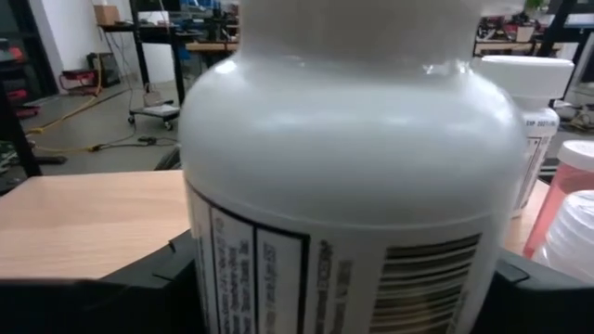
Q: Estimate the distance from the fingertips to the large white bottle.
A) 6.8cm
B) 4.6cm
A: A
